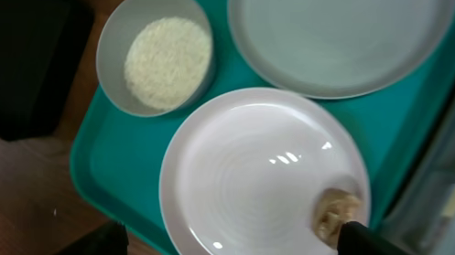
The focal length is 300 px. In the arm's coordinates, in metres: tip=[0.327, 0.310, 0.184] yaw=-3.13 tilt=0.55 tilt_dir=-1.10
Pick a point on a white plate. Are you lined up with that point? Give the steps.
White plate: at (254, 184)
Going straight down, the gripper lands at: (286, 177)
Offset right in the picture ~ -0.030 m
Offset up in the picture ~ -0.007 m
Picture right, in the arm's axes = (cos(yaw), sin(yaw)) = (cos(-3.13), sin(-3.13)) = (-1.000, -0.012)
Picture up, in the arm's axes = (-sin(yaw), cos(yaw)) = (0.012, -1.000)
Move = offset right * picture right + offset up * picture up = -0.030 * (-1.000, -0.012) + (-0.007) * (0.012, -1.000) = (0.030, 0.007) m
Goal = tip + move = (0.327, 0.310) + (0.030, 0.007) = (0.357, 0.317) m
Distance to move = sqrt(0.030**2 + 0.007**2) = 0.031 m
Lined up (within 0.02 m)? 0.031 >= 0.02, so no
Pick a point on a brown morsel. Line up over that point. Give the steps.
Brown morsel: at (336, 216)
Going straight down, the gripper lands at: (286, 177)
Offset right in the picture ~ 0.043 m
Offset up in the picture ~ -0.027 m
Picture right, in the arm's axes = (cos(yaw), sin(yaw)) = (cos(-3.13), sin(-3.13)) = (-1.000, -0.012)
Picture up, in the arm's axes = (-sin(yaw), cos(yaw)) = (0.012, -1.000)
Move = offset right * picture right + offset up * picture up = 0.043 * (-1.000, -0.012) + (-0.027) * (0.012, -1.000) = (-0.043, 0.026) m
Goal = tip + move = (0.327, 0.310) + (-0.043, 0.026) = (0.284, 0.336) m
Distance to move = sqrt((-0.043)**2 + 0.026**2) = 0.050 m
Lined up already (within 0.02 m)? 0.050 >= 0.02, so no
